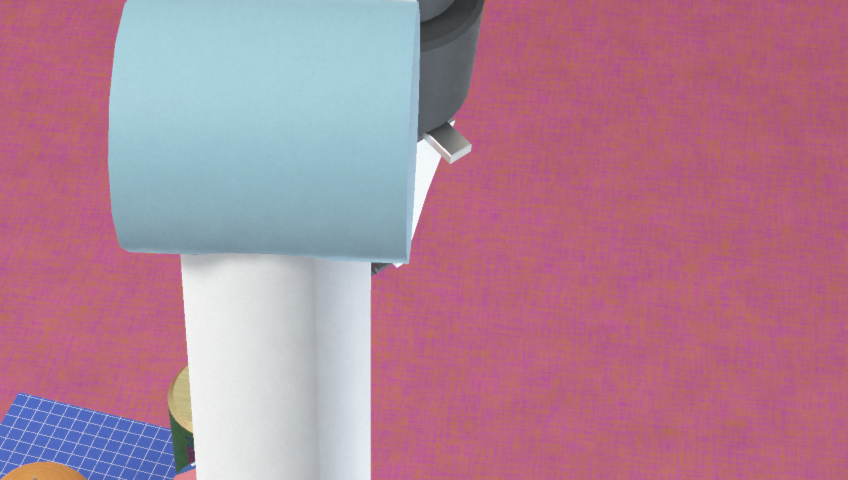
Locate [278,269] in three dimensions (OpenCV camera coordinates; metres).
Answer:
(-0.041, 0.008, 0.583)

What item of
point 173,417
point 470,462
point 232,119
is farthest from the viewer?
point 470,462

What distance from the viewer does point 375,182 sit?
0.553m

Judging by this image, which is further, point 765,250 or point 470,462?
point 765,250

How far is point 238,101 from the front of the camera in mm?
550

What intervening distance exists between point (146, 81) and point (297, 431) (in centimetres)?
12.8

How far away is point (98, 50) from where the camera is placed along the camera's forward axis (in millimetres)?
2775

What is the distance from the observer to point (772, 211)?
8.430 feet

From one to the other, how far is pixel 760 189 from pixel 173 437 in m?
1.404

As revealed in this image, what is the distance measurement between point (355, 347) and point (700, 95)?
7.059ft

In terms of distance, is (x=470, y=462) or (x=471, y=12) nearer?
(x=471, y=12)

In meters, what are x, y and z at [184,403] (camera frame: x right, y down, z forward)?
(-0.152, 0.104, 1.317)

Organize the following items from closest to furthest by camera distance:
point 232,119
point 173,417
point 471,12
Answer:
point 232,119 < point 471,12 < point 173,417

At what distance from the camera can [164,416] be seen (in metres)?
2.324

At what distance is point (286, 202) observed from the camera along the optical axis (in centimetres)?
55.7

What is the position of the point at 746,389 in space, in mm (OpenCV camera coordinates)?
(368, 171, 2362)

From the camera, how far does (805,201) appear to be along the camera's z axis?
258.3 centimetres

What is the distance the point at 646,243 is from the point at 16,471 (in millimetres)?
1316

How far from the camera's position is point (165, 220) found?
56.3 cm

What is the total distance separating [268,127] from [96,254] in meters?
1.986

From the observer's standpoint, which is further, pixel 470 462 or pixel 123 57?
pixel 470 462

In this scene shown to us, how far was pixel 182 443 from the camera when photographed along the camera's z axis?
1322 mm

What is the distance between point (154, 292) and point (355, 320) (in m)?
1.873
